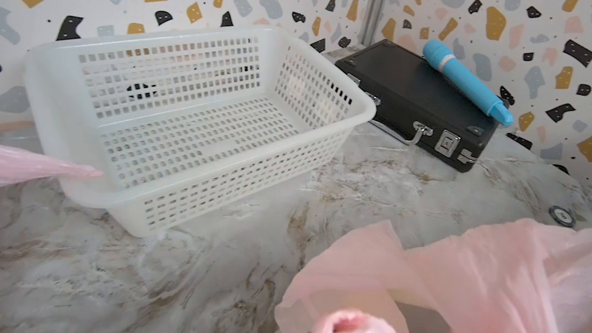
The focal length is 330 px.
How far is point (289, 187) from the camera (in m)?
0.443
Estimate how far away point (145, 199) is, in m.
0.283
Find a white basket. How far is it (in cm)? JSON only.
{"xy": [200, 114], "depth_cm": 49.5}
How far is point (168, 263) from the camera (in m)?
0.333
